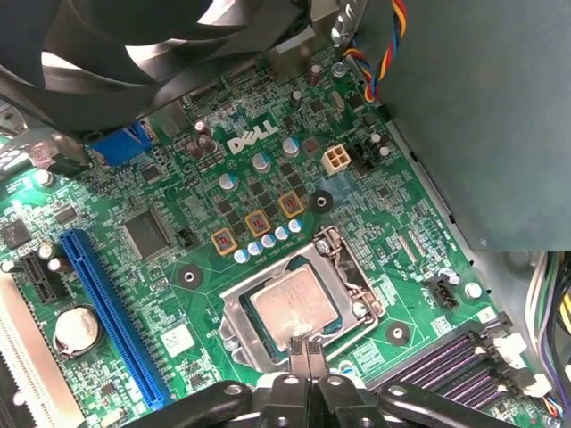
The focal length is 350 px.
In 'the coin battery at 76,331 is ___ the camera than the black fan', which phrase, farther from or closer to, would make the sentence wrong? Closer to.
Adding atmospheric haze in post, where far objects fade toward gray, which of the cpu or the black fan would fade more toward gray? The cpu.
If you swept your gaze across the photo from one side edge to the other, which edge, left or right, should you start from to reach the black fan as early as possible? Left.
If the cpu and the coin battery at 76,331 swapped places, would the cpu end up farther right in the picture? No.
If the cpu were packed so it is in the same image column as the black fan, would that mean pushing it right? No.
